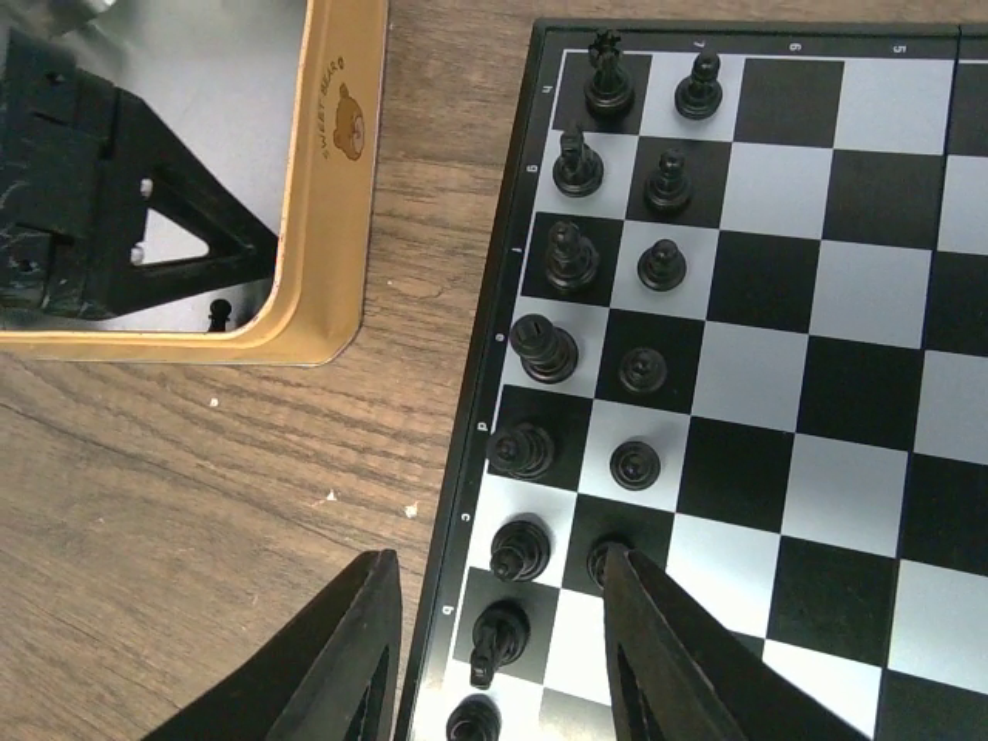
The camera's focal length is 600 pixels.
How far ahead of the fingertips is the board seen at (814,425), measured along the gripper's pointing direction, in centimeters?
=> 9.1 cm.
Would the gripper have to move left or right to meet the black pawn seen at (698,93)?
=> Right.
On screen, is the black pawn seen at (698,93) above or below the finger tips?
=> Above.
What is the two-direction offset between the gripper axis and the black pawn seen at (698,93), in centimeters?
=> Right 6.6 cm and up 7.1 cm.
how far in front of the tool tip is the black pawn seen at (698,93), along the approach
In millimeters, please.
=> 151 mm.
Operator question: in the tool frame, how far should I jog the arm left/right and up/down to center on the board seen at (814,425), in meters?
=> Right 0.097 m and down 0.023 m.
